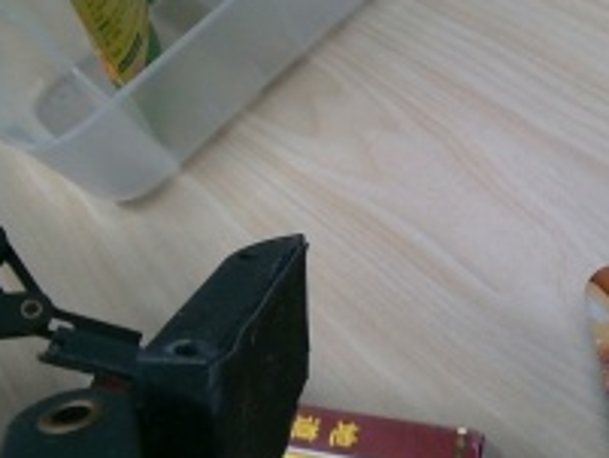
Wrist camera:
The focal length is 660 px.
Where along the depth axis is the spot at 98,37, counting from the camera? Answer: 26.1 cm
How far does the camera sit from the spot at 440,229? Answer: 23.0 cm
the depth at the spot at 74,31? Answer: 37.9 cm
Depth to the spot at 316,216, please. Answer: 25.8 cm
